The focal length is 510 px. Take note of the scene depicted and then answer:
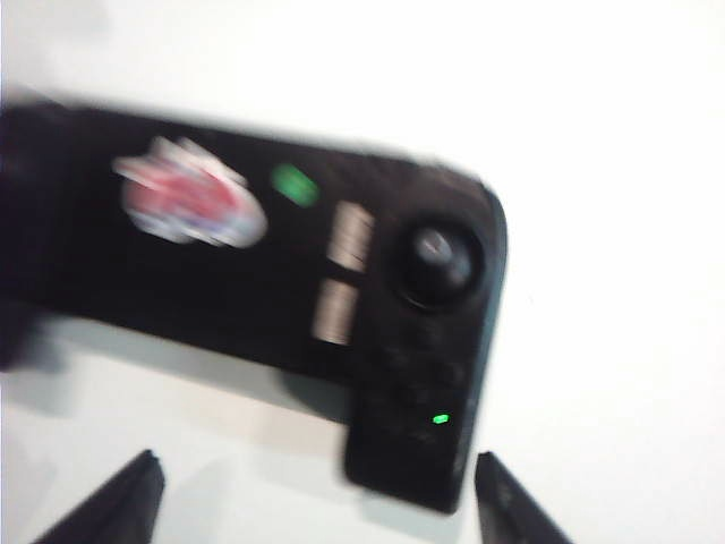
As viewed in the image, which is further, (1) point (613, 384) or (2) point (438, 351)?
(1) point (613, 384)

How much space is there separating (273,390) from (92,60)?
0.164 m

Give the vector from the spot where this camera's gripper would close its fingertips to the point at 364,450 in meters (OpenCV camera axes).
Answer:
(0.007, 0.020, 0.069)

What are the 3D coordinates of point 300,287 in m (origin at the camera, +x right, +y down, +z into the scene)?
(-0.024, 0.006, 0.182)

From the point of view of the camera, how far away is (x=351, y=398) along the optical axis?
0.166m

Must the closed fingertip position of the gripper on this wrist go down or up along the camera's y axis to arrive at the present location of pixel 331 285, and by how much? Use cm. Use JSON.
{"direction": "up", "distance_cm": 3.2}

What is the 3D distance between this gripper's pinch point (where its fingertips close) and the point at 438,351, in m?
0.072

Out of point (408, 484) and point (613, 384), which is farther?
point (613, 384)

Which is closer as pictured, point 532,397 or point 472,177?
point 472,177

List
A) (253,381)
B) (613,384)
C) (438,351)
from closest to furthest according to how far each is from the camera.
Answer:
(438,351)
(613,384)
(253,381)

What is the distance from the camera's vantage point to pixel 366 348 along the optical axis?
0.166 m

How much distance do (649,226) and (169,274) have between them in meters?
0.173

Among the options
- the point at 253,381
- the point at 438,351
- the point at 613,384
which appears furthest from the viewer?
the point at 253,381

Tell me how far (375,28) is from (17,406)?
236 millimetres

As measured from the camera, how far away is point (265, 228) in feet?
0.612

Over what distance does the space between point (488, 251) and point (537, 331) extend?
5.0cm

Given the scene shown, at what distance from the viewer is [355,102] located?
0.657 feet

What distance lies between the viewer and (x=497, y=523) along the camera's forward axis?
8.8 centimetres

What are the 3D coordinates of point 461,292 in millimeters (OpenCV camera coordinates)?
(29, 7, 159)

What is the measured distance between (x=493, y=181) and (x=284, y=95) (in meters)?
0.089

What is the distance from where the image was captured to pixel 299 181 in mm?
185

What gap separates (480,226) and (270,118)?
0.336ft

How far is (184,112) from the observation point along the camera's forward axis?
0.218 m

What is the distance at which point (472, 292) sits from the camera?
158 millimetres

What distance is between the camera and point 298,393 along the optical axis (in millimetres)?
213

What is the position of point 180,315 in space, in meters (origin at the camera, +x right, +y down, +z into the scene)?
(-0.070, 0.017, 0.192)

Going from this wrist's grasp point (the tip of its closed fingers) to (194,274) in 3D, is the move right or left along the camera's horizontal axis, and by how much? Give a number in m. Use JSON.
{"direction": "left", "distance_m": 0.056}
